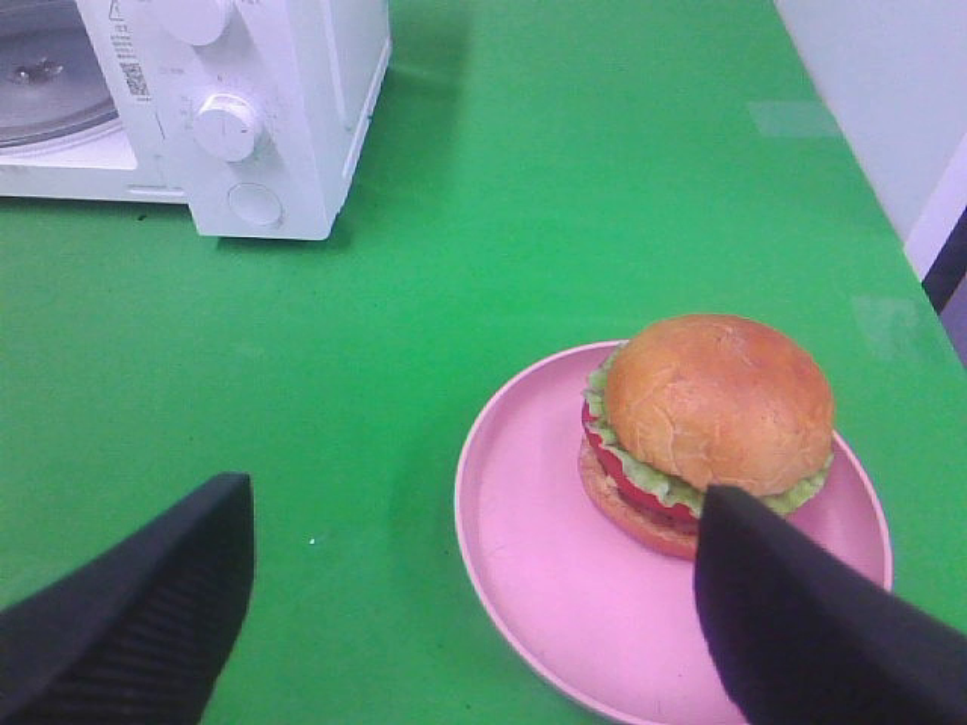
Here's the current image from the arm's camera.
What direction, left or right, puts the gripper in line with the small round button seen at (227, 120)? Left
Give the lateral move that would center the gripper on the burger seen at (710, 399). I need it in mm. 109 mm right
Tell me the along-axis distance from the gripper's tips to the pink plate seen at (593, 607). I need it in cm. 20.3 cm
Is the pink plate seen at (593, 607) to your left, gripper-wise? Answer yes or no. No
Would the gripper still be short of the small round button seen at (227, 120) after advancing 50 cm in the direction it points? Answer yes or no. No
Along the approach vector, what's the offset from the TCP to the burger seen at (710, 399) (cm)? 21.4 cm
